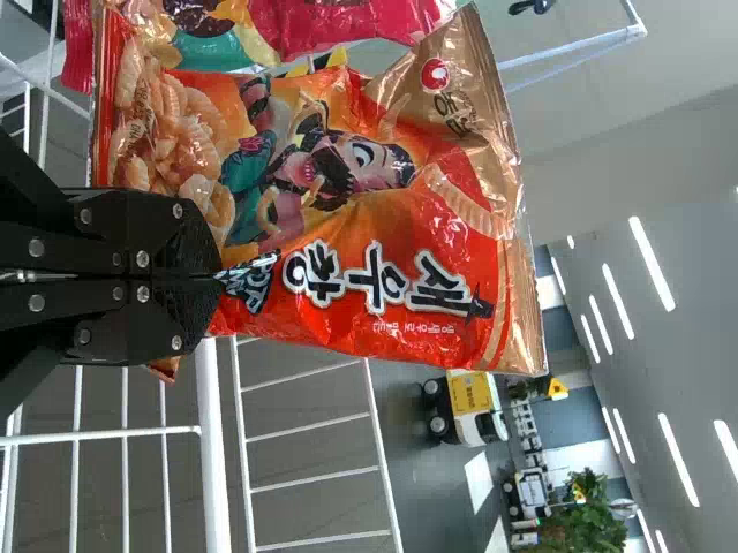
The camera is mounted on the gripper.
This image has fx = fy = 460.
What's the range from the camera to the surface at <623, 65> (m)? 1.270 m
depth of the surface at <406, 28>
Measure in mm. 262 mm
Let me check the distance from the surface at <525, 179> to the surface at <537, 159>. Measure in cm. 9.9 cm
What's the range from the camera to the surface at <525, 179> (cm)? 140.2 cm
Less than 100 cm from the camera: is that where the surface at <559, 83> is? No
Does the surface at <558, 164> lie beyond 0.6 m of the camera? Yes
